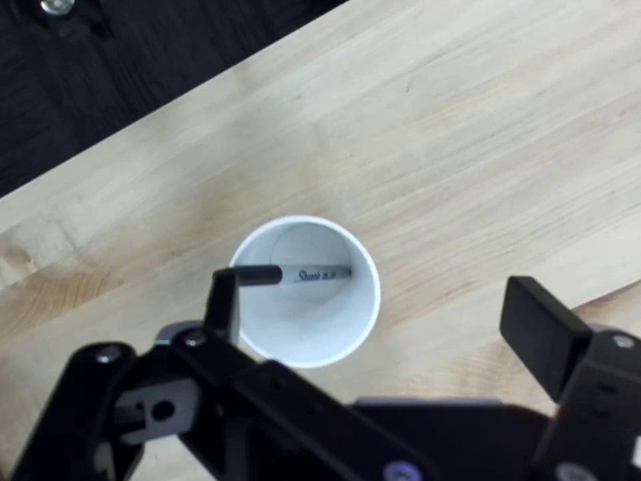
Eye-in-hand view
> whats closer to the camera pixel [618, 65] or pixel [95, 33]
Pixel [95, 33].
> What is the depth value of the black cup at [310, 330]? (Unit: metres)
0.336 metres.
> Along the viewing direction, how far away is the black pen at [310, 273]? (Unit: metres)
0.322 metres.
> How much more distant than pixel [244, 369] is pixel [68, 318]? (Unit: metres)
0.299 metres.
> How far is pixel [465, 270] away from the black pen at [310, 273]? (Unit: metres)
0.130 metres.
